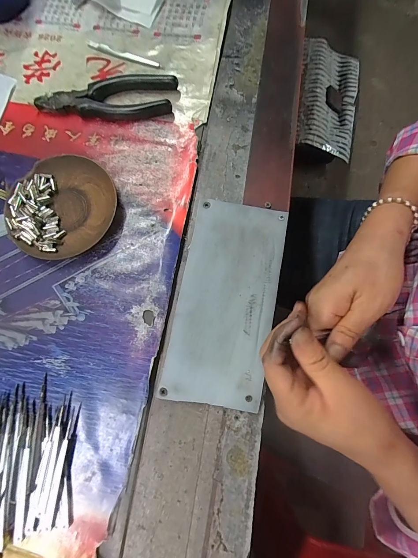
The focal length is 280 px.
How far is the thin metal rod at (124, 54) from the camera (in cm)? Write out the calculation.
Edges: (87, 43), (160, 67)
Physical size parallel to the image plane ≈ 9.7 cm
Size in pixels = sqrt((160 - 87)^2 + (67 - 43)^2) = 77 px
Depth = focal length * physical size / size in pixels = 280 * 9.7 / 77 = 35.3 cm
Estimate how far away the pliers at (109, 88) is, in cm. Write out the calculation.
Edges: (33, 100), (170, 100)
Physical size parallel to the image plane ≈ 16.3 cm
Size in pixels = 170 - 33 = 137 px
Depth = focal length * physical size / size in pixels = 280 * 16.3 / 137 = 33.3 cm
